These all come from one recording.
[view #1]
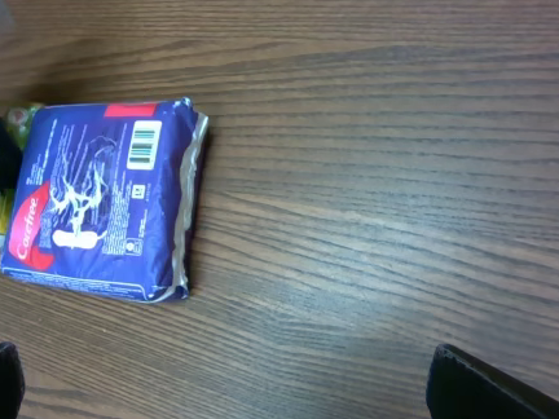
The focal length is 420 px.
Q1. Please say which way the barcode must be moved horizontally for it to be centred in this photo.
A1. right

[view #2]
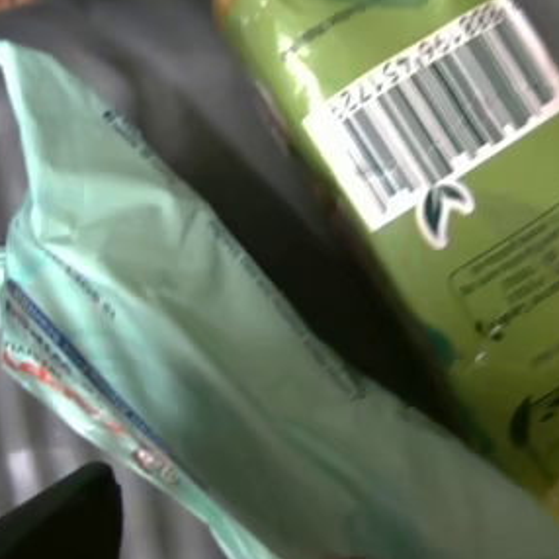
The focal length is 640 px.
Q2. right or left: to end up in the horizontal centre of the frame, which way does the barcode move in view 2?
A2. left

